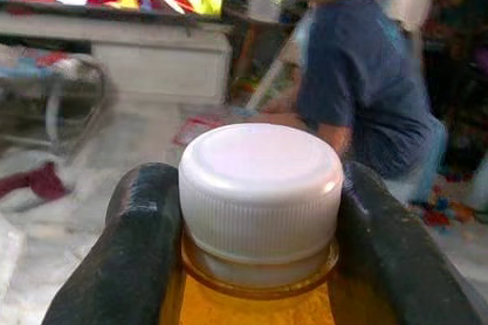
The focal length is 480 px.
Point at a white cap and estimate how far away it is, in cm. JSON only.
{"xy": [259, 191], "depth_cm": 7.1}
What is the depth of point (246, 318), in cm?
8.3
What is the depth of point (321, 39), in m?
1.074
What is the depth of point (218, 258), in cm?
7.6
